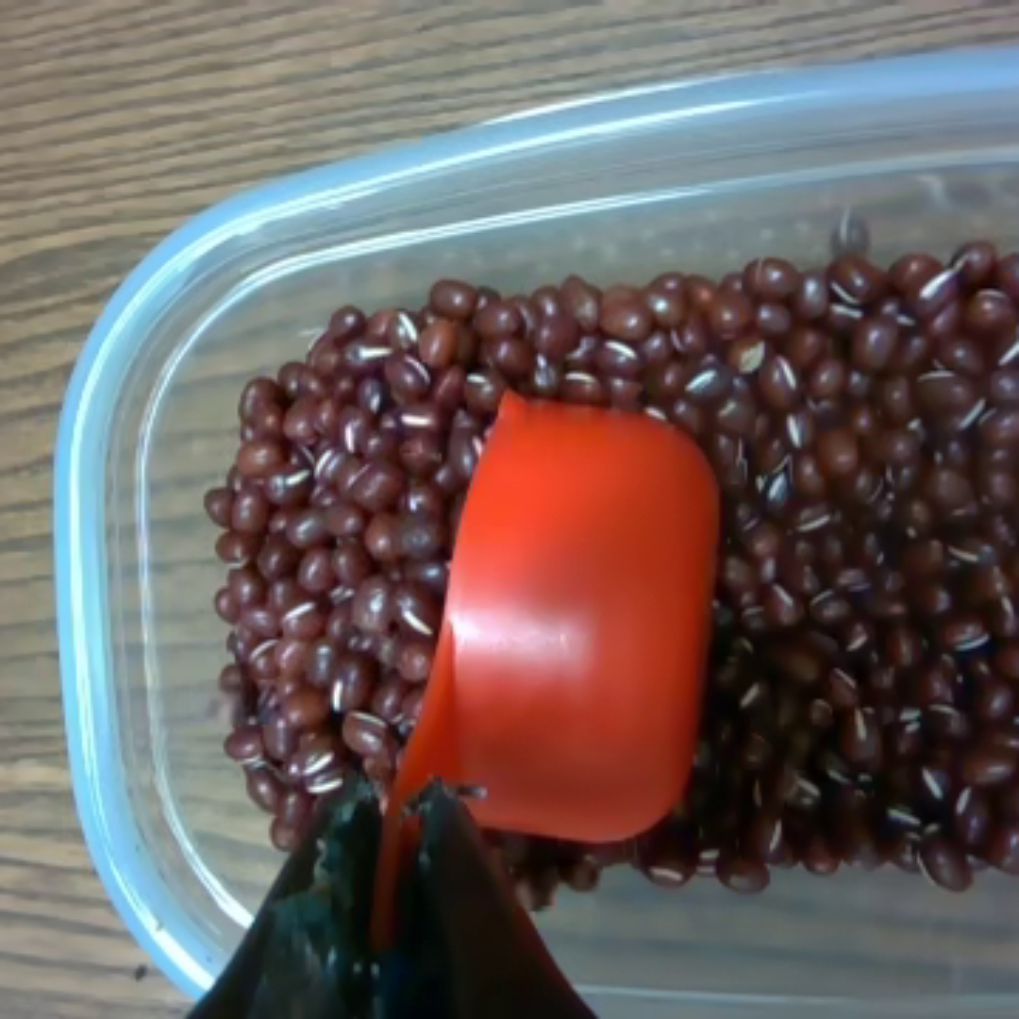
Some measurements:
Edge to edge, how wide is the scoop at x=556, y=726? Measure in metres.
Around 0.033 metres.

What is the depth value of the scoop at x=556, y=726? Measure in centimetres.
Around 10.8 centimetres.

